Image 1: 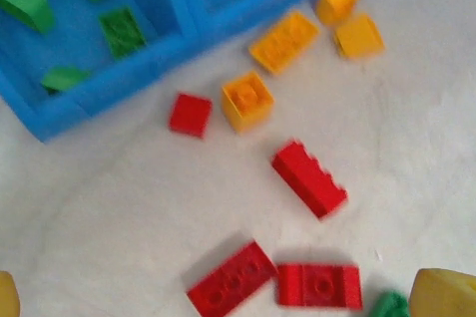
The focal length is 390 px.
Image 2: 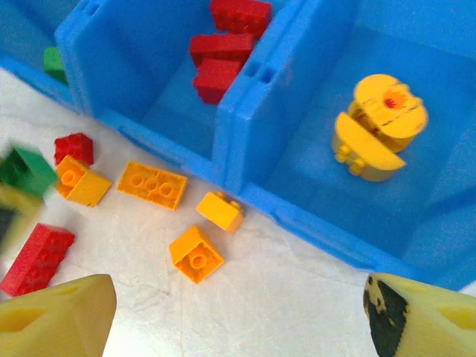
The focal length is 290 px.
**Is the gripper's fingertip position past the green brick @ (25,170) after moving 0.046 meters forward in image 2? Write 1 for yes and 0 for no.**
0

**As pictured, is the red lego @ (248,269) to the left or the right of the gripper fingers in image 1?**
Right

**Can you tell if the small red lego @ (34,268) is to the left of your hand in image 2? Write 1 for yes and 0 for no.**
1

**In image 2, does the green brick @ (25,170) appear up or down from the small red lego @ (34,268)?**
Up

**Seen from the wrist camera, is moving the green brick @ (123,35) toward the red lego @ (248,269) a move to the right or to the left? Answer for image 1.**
Right

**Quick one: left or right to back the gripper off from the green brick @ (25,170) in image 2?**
Right

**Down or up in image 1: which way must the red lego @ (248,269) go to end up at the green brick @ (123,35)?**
Up

